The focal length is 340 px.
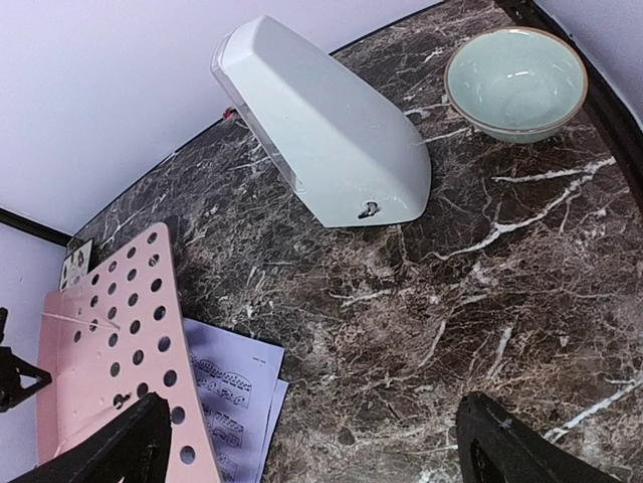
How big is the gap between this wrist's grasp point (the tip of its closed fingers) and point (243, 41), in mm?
187

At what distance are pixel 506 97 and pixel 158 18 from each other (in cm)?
44.4

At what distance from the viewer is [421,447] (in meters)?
0.23

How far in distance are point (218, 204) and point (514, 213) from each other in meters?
0.36

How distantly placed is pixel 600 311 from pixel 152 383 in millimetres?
435

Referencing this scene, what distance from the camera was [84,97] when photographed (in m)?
0.47

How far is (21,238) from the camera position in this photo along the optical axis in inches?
28.96

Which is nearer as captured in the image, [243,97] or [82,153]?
[243,97]

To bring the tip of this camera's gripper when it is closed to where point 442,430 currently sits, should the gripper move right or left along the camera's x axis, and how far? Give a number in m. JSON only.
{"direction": "right", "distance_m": 0.100}

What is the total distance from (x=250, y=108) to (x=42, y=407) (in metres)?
0.55

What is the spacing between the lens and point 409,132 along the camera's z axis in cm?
27.1

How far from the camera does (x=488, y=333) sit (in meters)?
0.23

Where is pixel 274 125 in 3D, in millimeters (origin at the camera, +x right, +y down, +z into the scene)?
(-24, -76, 214)

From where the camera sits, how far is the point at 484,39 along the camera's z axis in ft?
0.80

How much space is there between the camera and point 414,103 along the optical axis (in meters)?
0.34

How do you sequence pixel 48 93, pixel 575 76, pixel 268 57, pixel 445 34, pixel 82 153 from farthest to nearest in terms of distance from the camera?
1. pixel 82 153
2. pixel 48 93
3. pixel 445 34
4. pixel 575 76
5. pixel 268 57

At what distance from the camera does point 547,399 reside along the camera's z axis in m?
0.19

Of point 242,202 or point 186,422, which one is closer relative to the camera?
point 186,422

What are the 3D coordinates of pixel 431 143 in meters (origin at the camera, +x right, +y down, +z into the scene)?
(0.116, -0.096, 0.312)

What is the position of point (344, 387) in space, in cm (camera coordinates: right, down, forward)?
(2.8, 12.7, 28.2)

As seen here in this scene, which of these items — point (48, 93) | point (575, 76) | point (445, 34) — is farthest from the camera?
point (48, 93)

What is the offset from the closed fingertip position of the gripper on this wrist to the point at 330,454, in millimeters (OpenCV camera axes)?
(15, 135, 173)

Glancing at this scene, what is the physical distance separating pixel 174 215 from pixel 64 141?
31.7cm

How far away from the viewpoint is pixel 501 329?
0.751ft

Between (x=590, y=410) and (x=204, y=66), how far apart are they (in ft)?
2.00

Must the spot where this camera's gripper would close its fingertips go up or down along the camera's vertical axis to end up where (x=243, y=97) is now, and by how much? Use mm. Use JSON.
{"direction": "up", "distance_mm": 142}

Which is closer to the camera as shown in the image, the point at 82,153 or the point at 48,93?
the point at 48,93
